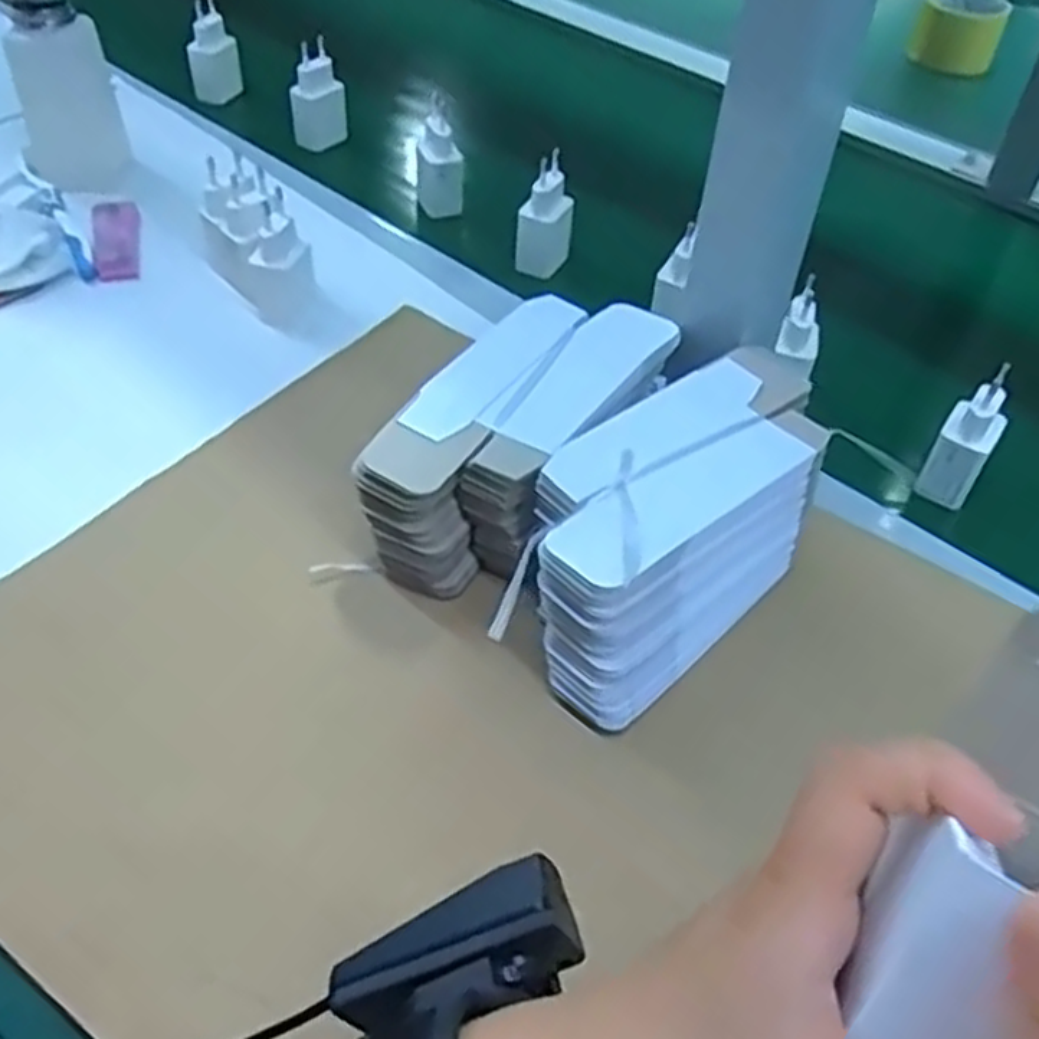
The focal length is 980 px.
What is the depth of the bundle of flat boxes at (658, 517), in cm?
45.1
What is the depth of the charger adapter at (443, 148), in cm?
72.0
